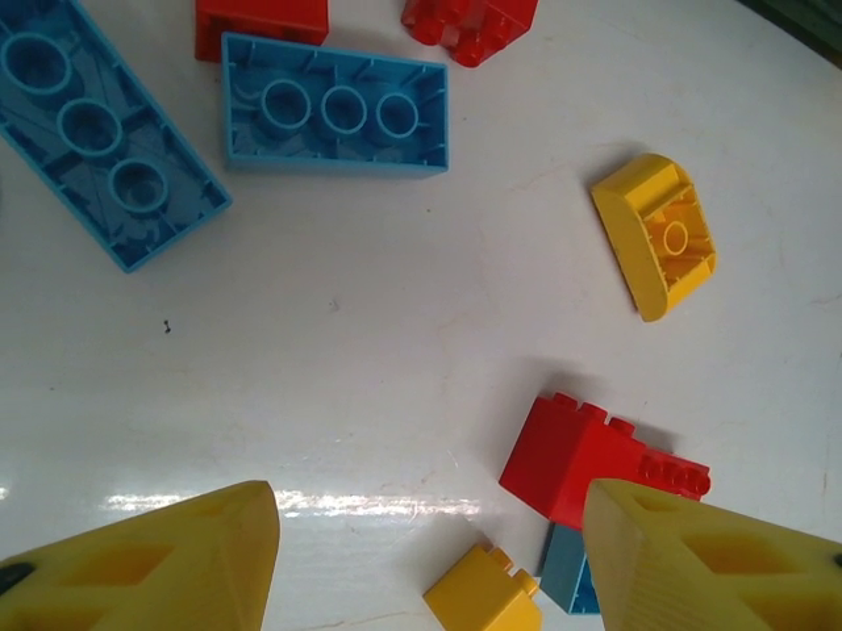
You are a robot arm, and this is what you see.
[request] In a depth image where larger numbers mean farther from the camera, which would have the smaller value, the blue brick @ (80,117) or the yellow lego @ (647,203)?
[reply] the blue brick
[request] If the red lego @ (475,29) and the yellow lego @ (647,203) swapped places, which one would move leftward in the picture, the yellow lego @ (647,203) or the red lego @ (475,29)?
[reply] the yellow lego
[request] Suppose a person claims the yellow lego @ (647,203) is closer to the lens than the blue brick @ (80,117). Is that person wrong or right?
[reply] wrong
[request] If a printer prints this photo starting from its bottom edge, which of the yellow lego @ (647,203) or the red lego @ (475,29) gets printed first?
[reply] the yellow lego
[request] If this image loads line by line from the bottom up, which of the red lego @ (475,29) or the yellow lego @ (647,203) appears on screen first?
[reply] the yellow lego
[request] During a left-to-right gripper sweep in the camera's view, is the blue brick @ (80,117) reached after or before the gripper's present spot?
[reply] before
